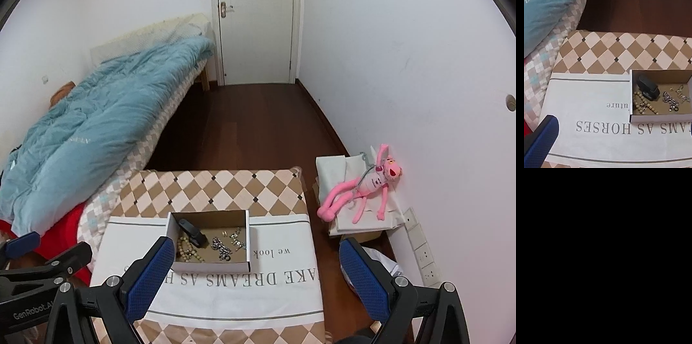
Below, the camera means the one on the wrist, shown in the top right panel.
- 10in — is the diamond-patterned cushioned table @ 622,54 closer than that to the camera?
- No
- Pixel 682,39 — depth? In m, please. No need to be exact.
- Somewhere near 0.52m.
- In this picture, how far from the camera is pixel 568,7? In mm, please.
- Roughly 588mm.
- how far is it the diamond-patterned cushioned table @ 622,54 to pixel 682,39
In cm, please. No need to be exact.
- Somewhere around 23cm.
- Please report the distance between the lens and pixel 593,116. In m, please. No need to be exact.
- It's 0.43m away.
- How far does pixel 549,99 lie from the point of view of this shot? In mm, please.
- Around 465mm.
